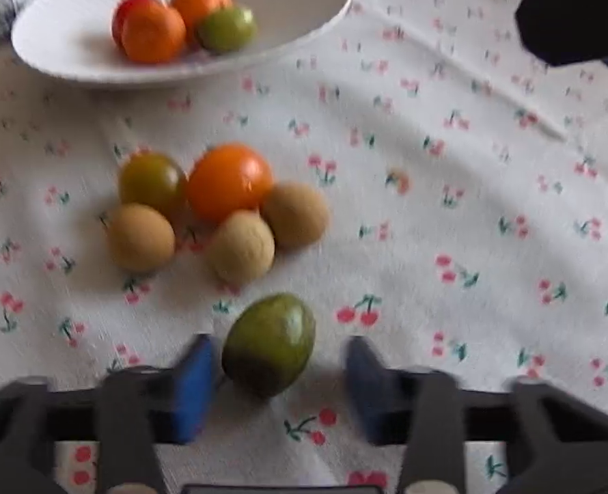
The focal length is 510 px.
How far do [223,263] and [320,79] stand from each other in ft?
0.478

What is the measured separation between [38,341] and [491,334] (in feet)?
0.566

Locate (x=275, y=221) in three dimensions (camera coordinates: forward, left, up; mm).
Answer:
(197, 11, 10)

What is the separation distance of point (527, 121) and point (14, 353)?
0.279m

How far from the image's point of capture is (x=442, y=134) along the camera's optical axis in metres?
0.250

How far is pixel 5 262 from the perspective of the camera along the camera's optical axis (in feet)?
0.652

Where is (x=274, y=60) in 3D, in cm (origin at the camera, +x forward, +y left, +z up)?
(29.7, 1.8, 11.4)

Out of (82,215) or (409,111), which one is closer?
(82,215)

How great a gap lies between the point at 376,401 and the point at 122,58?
0.838ft

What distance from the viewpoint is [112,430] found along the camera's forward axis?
0.076 m

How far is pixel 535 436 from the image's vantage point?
7.4 cm

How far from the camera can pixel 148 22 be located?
0.253 metres

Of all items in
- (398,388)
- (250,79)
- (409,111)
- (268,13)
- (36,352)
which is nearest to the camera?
(398,388)

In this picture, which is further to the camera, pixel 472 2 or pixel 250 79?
pixel 472 2

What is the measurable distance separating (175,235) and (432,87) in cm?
17.2

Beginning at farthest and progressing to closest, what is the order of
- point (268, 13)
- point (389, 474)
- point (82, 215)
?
point (268, 13) > point (82, 215) > point (389, 474)

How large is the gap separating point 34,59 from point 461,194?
0.758 feet

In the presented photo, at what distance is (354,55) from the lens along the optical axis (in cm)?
30.3

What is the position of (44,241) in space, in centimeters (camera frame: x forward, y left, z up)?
(20.4, 11.4, 0.2)

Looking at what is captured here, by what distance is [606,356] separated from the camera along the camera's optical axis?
0.172 meters

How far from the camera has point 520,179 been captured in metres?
0.231

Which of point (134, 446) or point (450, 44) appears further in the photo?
point (450, 44)

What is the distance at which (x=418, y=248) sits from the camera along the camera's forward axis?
206 millimetres
